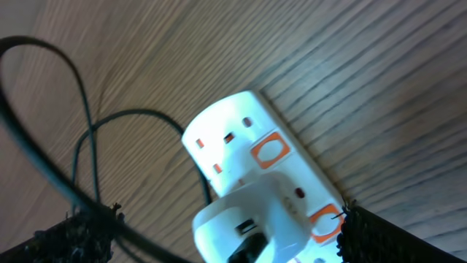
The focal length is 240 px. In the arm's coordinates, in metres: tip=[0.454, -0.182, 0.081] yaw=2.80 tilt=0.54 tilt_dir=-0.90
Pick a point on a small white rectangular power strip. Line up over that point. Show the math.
Small white rectangular power strip: pixel (242, 145)
Spot straight below the gripper: (261, 187)
Offset right in the picture ≈ -0.023 m
Offset up in the picture ≈ 0.015 m
Picture right, in the arm's axes = (cos(yaw), sin(yaw)) = (cos(2.80), sin(2.80)) = (-0.942, 0.335)
Picture up, in the arm's axes = (-sin(yaw), cos(yaw)) = (-0.335, -0.942)
Move = offset right * picture right + offset up * picture up = -0.023 * (-0.942, 0.335) + 0.015 * (-0.335, -0.942) = (0.017, -0.022) m
Target = tip + move = (0.454, -0.182) + (0.017, -0.022) = (0.471, -0.204) m
Length of the move = sqrt(0.017^2 + (-0.022)^2) = 0.028 m
Lined up before moving (within 0.02 m)? 0.028 >= 0.02, so no
